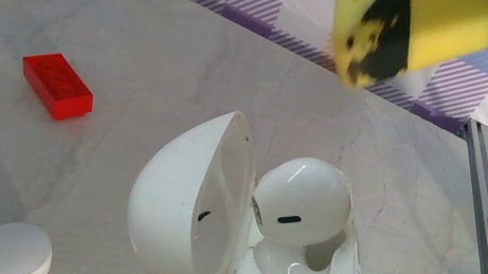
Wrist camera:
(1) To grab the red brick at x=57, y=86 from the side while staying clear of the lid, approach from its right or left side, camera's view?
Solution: left
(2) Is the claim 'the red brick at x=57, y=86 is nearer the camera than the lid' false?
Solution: yes
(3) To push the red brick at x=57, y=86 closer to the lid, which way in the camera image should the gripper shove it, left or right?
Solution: right
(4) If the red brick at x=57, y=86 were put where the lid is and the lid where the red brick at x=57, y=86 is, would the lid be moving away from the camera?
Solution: yes
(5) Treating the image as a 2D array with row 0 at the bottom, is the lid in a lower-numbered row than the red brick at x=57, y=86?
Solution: yes
